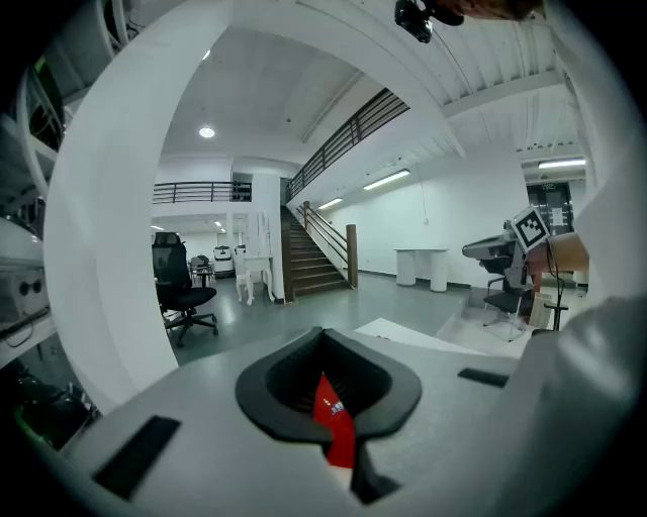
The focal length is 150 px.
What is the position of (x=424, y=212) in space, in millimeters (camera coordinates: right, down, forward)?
(2154, -942, 2806)

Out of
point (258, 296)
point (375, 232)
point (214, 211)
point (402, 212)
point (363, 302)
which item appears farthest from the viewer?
point (214, 211)

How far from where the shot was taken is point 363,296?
2555 millimetres

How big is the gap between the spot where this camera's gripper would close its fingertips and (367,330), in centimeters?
64.2

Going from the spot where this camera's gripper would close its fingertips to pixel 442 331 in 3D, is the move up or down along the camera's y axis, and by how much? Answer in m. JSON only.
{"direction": "down", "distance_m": 0.728}

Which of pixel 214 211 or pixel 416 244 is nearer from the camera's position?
pixel 416 244

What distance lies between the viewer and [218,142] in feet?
12.722

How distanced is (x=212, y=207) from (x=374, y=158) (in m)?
5.144

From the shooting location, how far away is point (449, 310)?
164.8cm

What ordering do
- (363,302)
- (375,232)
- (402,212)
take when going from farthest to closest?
(375,232)
(402,212)
(363,302)

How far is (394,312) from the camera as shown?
1853mm

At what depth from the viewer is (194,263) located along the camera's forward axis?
374.3 centimetres

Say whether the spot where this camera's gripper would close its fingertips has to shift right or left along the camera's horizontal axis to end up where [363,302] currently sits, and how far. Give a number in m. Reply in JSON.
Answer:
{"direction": "right", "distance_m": 0.644}

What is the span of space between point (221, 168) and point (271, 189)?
4018 mm

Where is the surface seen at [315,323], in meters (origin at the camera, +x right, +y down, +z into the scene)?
(-0.071, 0.800, 1.742)

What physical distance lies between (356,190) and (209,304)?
14.875ft

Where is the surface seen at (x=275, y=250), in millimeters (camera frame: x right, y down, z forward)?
(-739, -99, 2375)

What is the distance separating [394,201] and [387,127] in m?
1.746

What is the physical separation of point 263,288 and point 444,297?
3.467m

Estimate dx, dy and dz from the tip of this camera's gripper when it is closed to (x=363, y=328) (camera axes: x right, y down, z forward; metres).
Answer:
(0.188, 0.285, 0.559)

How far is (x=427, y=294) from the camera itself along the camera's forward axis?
7.582 feet

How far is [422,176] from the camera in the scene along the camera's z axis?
2.721 metres

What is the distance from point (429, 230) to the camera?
9.038 feet

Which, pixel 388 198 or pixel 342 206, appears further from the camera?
pixel 342 206

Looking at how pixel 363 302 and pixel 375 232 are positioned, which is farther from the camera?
pixel 375 232

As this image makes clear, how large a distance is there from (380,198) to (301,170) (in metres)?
2.888

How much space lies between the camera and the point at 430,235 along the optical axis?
2.743m
